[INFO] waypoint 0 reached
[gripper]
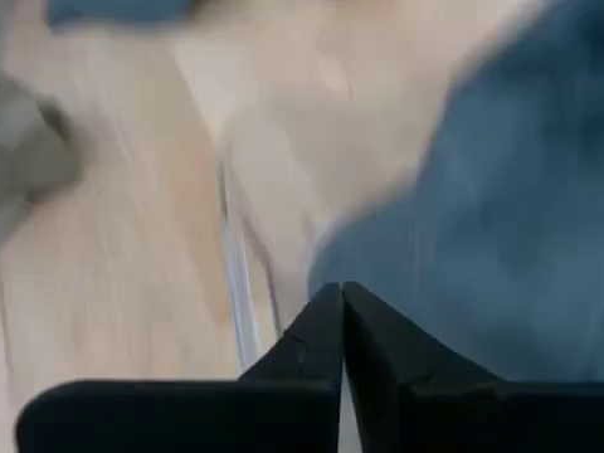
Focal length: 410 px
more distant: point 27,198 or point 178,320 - Point 27,198
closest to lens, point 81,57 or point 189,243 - Point 189,243
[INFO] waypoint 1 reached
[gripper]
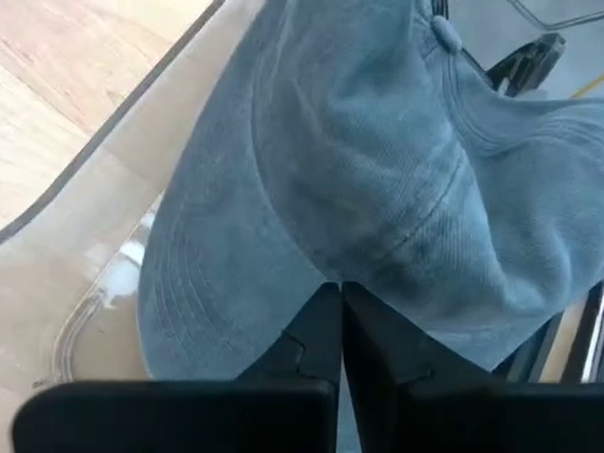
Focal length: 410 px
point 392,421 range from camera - 0.06 meters
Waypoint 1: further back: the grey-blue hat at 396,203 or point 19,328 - Point 19,328
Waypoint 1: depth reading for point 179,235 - 0.13 meters
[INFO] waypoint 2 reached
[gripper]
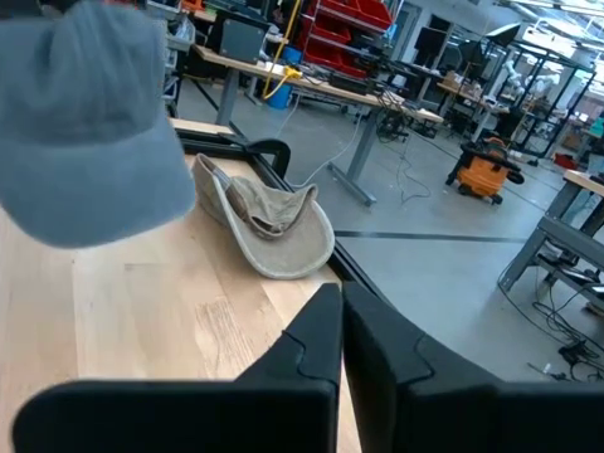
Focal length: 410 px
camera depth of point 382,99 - 2.72 meters
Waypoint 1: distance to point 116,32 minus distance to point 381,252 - 0.09 meters
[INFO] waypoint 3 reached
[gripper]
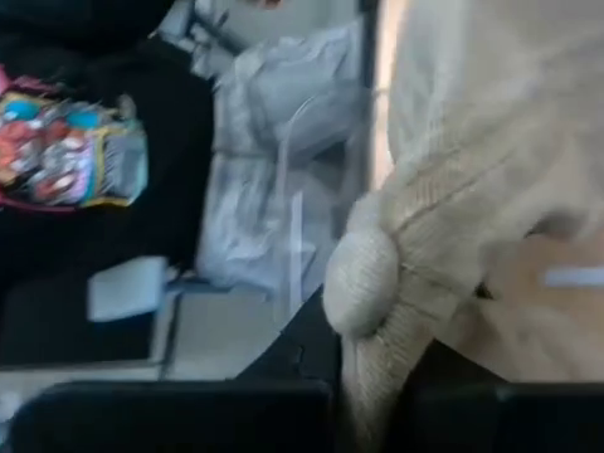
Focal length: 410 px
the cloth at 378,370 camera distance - 0.06 meters
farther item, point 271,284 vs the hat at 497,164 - Point 271,284
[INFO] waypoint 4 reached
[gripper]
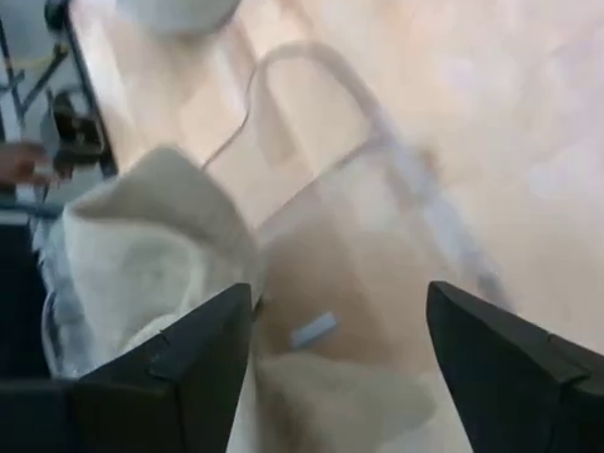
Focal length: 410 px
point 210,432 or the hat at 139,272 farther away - The hat at 139,272
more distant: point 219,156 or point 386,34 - Point 219,156
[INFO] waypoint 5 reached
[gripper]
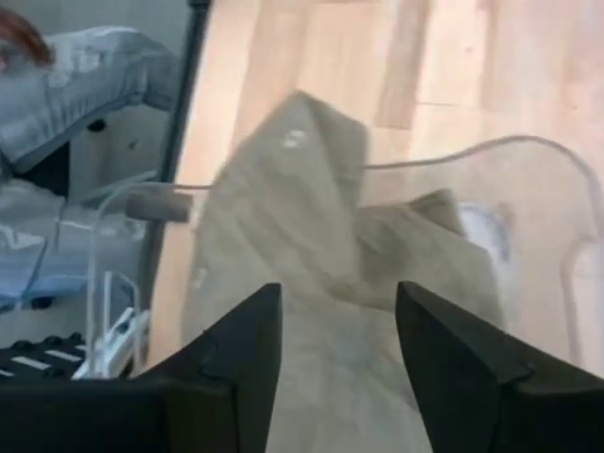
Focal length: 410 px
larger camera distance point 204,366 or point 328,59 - Point 328,59
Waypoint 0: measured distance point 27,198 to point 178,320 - 0.17 meters
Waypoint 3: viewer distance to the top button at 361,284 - 0.07 meters
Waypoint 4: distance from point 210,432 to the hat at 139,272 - 0.14 meters
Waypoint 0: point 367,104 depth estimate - 0.29 meters
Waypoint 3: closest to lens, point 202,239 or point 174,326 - Point 202,239
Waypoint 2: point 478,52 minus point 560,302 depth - 2.06 meters
